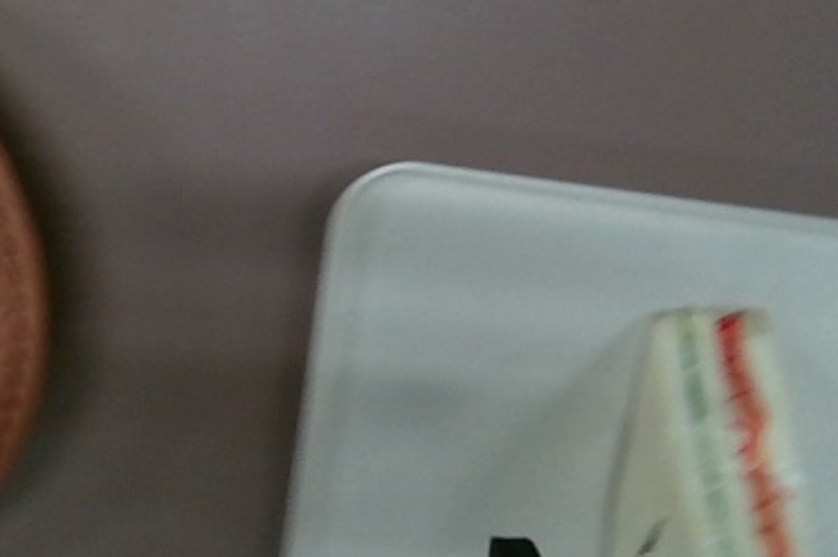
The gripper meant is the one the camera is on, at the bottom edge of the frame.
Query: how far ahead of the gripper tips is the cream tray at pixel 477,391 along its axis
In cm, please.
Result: 24.6 centimeters
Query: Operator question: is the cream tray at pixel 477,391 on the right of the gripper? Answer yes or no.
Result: yes
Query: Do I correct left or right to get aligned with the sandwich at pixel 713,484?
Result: right
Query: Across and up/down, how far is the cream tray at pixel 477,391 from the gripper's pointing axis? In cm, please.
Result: right 9.7 centimeters; down 4.8 centimeters
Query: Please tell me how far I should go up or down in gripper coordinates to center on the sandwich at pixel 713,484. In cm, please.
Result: down 6.7 centimeters
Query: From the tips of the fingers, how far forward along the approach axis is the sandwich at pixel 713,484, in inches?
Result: 7.1 inches
